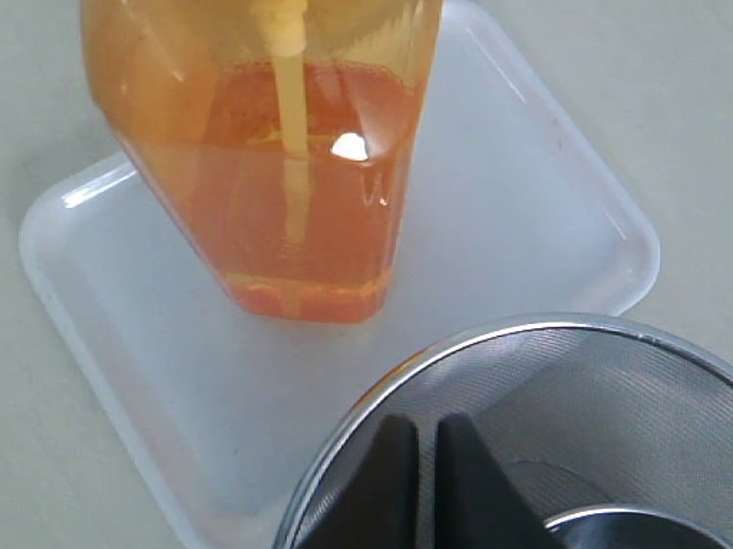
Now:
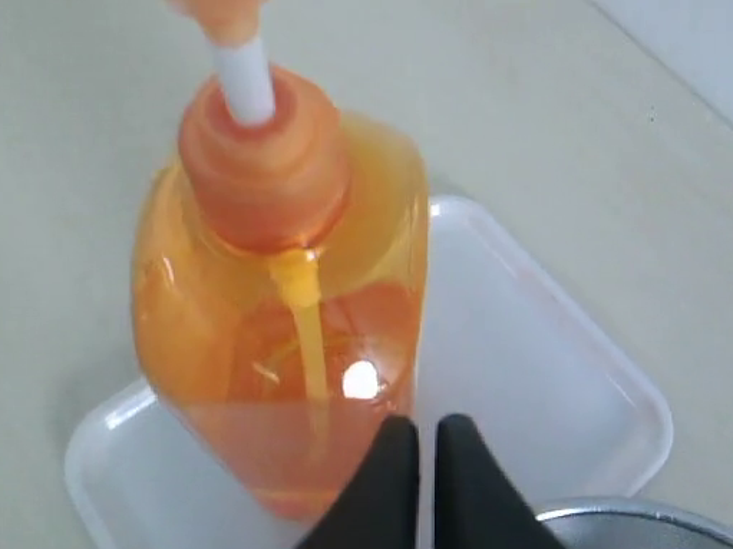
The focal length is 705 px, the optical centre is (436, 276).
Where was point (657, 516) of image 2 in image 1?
[639, 337]
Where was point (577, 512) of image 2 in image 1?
[562, 326]
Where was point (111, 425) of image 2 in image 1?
[68, 204]
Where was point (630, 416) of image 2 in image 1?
[617, 247]
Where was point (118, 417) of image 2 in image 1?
[76, 197]
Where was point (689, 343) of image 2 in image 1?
[687, 179]
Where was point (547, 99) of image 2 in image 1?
out of view
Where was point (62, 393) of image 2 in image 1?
[15, 166]
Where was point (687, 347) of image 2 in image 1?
[685, 184]
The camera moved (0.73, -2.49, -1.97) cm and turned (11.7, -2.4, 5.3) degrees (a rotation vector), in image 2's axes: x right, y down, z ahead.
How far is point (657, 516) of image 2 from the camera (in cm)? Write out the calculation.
In image 1: (639, 337)
Lens distortion: small
With the camera's turn undone = (639, 337) rotated by (-11.7, 2.4, -5.3) degrees = (692, 467)
Parallax in y = 467 - 516 = -49 px
Pixels from centre = 467 - 276 = 191 px
Depth = (focal length * move down - pixels from centre * move ahead) / parallax = (705 * (-2.49) - 191 * (-1.97)) / (-49) = (-1755.45 - (-376.27)) / (-49) = -1379.18 / (-49) = 28.1 cm
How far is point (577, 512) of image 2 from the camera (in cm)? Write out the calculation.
In image 1: (562, 326)
Lens distortion: small
With the camera's turn undone = (562, 326) rotated by (-11.7, 2.4, -5.3) degrees = (609, 462)
Parallax in y = 462 - 512 = -50 px
Pixels from centre = 462 - 276 = 186 px
Depth = (focal length * move down - pixels from centre * move ahead) / parallax = (705 * (-2.49) - 186 * (-1.97)) / (-50) = (-1755.45 - (-366.42)) / (-50) = -1389.03 / (-50) = 27.8 cm
